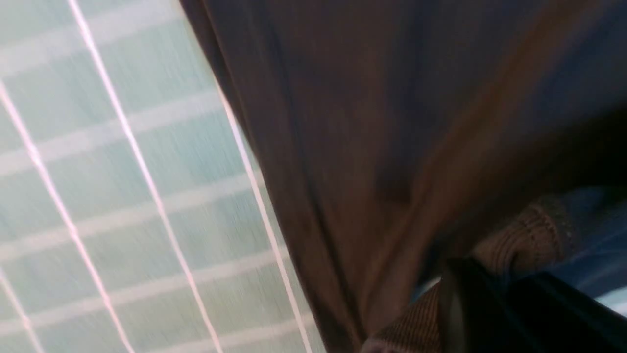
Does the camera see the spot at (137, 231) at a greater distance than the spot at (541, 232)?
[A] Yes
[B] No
A
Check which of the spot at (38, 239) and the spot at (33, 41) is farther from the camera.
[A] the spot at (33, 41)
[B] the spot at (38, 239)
B
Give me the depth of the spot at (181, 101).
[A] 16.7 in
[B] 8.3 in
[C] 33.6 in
B
